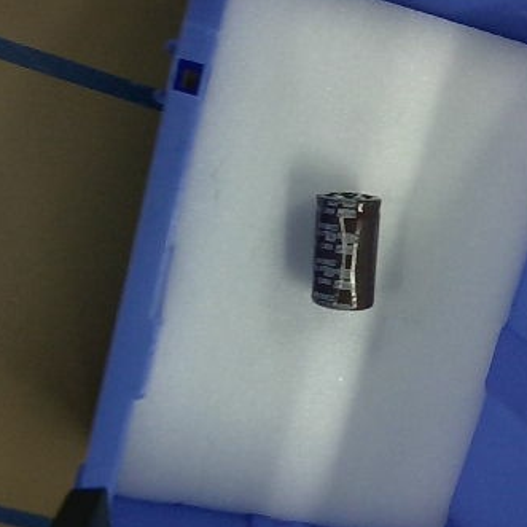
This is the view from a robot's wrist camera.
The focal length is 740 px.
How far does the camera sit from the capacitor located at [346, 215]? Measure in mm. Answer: 339 mm
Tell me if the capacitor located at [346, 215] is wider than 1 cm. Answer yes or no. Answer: Yes
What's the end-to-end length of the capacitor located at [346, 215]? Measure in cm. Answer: 5.5 cm
